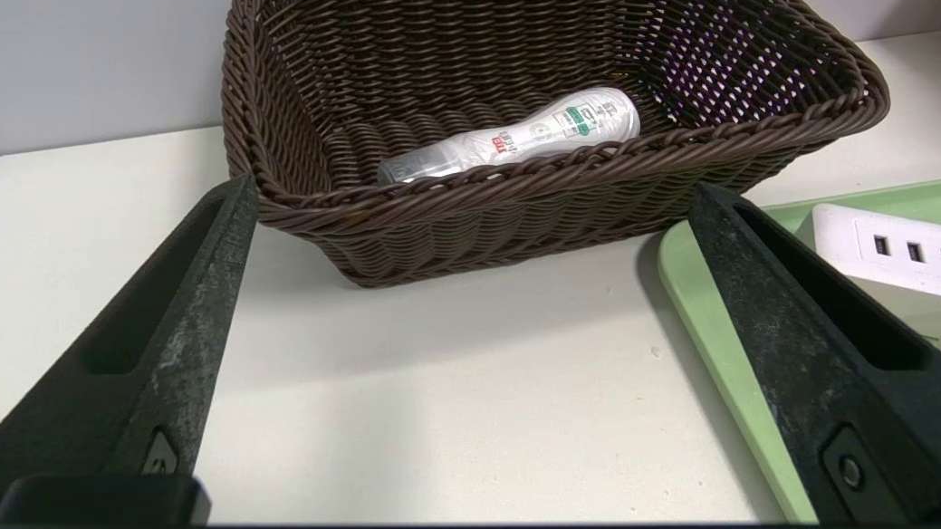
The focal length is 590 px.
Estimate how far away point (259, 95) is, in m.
0.292
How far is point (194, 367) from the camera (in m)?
0.085
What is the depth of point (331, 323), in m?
0.306
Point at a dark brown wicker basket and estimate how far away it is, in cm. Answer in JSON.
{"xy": [536, 220], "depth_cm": 28.5}
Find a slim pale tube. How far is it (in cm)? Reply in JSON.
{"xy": [513, 142], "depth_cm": 31.6}
